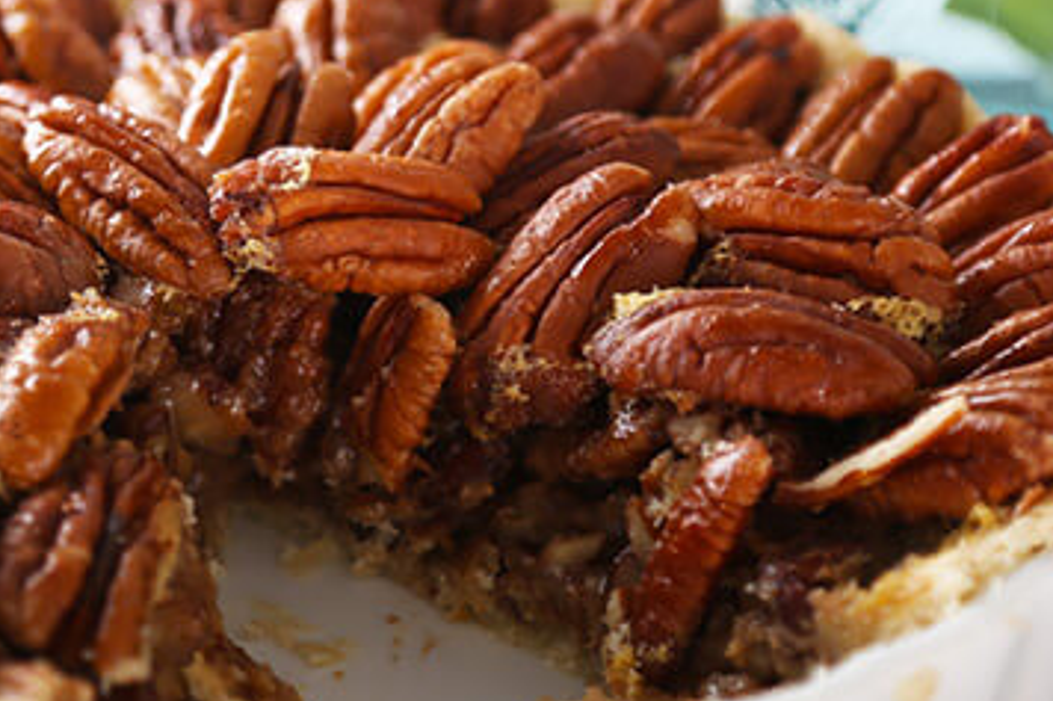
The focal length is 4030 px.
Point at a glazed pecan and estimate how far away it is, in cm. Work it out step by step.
Location: (758, 353)
Edges: (593, 338), (927, 371)
Span in the image = sqrt((927 - 593)**2 + (371 - 338)**2) = 336 px
Actual span ~ 3.3 cm
Distance from the camera = focal length * actual span / span in the image = 4030 * 3.3 / 336 = 39.6 cm
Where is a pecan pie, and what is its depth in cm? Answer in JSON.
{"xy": [223, 309], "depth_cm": 42.9}
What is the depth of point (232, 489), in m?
0.446
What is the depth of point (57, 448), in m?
0.385
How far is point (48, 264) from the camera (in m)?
0.409
